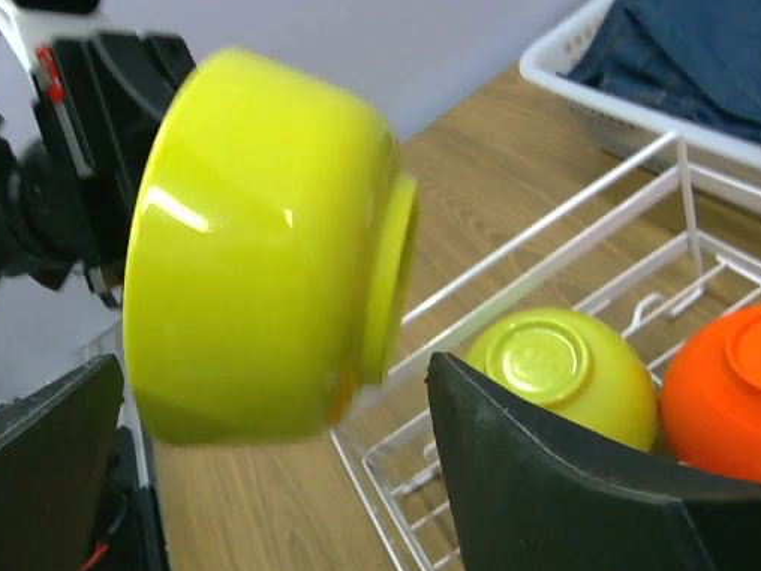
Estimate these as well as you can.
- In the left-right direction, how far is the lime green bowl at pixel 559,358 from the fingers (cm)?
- 14.3 centimeters right
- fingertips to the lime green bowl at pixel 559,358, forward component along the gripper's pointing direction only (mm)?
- 87 millimeters
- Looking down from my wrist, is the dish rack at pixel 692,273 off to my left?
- no
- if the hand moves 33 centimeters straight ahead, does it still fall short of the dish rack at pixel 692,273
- no
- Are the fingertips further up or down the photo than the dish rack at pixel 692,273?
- down
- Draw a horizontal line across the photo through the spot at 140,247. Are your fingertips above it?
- no
